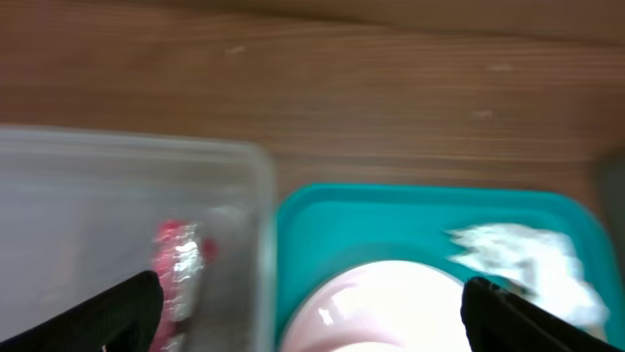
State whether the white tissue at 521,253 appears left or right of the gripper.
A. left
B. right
B.
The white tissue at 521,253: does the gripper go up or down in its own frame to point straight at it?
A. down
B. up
A.
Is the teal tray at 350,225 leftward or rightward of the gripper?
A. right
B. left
A.
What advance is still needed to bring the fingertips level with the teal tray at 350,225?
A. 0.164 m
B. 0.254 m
A.
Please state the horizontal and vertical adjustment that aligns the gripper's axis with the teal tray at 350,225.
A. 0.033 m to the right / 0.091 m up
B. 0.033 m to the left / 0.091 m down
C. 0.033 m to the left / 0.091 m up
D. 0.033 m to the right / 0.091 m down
D.
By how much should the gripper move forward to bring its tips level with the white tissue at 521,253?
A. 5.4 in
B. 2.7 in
A.
